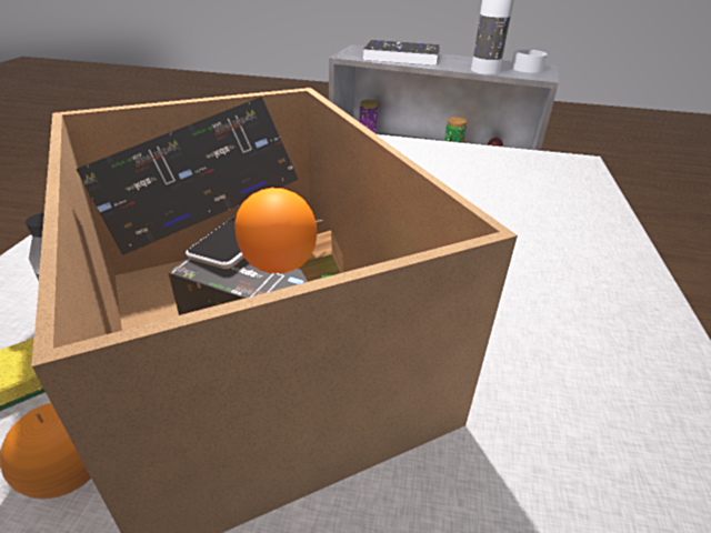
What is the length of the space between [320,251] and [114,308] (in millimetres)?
256

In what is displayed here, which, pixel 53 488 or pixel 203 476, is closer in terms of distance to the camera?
pixel 203 476

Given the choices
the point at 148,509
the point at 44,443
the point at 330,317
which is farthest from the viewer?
the point at 44,443

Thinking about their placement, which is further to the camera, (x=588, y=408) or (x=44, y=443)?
(x=588, y=408)

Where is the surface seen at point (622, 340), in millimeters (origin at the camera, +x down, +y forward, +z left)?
(89, 570, -322)

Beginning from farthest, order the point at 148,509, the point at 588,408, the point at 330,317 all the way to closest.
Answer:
1. the point at 588,408
2. the point at 148,509
3. the point at 330,317

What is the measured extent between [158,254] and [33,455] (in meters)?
0.334

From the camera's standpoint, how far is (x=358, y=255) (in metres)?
0.589

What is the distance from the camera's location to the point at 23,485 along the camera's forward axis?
1.174ft

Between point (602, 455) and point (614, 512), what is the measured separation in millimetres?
54

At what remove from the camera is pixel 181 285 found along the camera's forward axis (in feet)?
1.753

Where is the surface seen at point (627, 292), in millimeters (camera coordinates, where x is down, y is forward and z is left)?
(36, 647, -372)

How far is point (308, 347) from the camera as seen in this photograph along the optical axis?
30.2cm

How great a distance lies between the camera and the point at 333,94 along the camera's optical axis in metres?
1.617

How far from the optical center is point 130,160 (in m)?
0.423

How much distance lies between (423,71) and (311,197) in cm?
97.5

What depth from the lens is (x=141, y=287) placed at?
0.618 m

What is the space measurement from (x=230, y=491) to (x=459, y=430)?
223mm

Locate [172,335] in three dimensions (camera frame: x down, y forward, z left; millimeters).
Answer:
(37, 251, 97)

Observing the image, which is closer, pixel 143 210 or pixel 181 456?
pixel 181 456

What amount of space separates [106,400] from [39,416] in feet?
0.540

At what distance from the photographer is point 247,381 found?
11.60 inches

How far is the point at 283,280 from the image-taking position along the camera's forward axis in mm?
526
